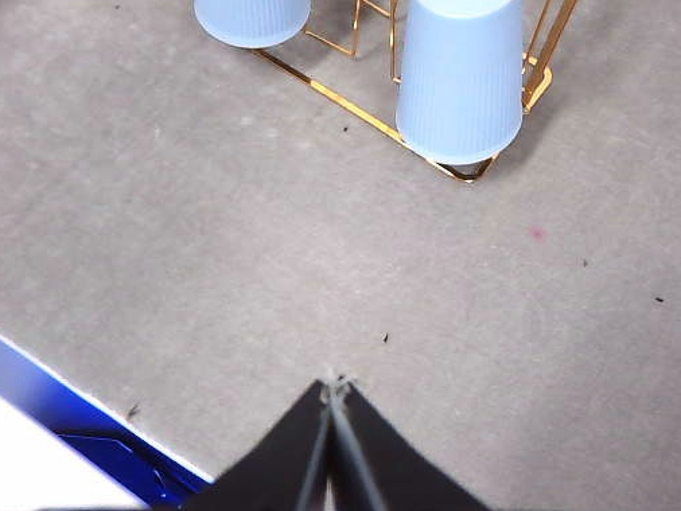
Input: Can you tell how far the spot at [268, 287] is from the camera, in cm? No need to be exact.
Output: 40 cm or so.
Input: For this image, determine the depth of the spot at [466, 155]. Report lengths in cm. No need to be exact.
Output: Looks like 39 cm.
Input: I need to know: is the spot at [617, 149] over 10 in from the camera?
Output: Yep
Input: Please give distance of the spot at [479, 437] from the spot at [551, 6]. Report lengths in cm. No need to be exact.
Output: Looks like 36 cm.
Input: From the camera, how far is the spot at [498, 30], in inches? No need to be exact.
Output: Roughly 13 in from the viewpoint.
